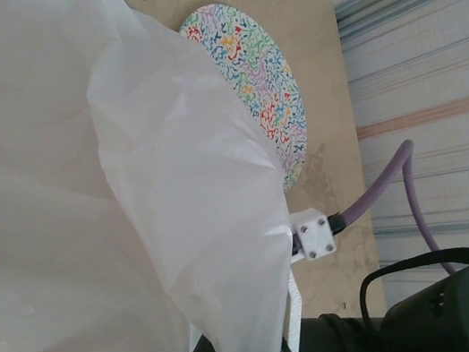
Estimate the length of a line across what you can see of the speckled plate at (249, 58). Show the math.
Real size ≈ 24.4 cm
Edge pixels: (206, 5), (304, 153)
Size in the image = √((304 - 206)² + (153 - 5)²) = 178 px
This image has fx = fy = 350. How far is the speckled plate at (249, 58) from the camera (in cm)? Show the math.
Distance = focal length · real size / size in the image = 350 · 24.4 / 178 = 48.0 cm
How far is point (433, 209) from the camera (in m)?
0.69
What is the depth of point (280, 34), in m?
0.55
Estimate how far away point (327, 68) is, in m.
0.66
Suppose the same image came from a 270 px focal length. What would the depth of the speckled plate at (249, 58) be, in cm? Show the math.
Distance = focal length · real size / size in the image = 270 · 24.4 / 178 = 37.0 cm
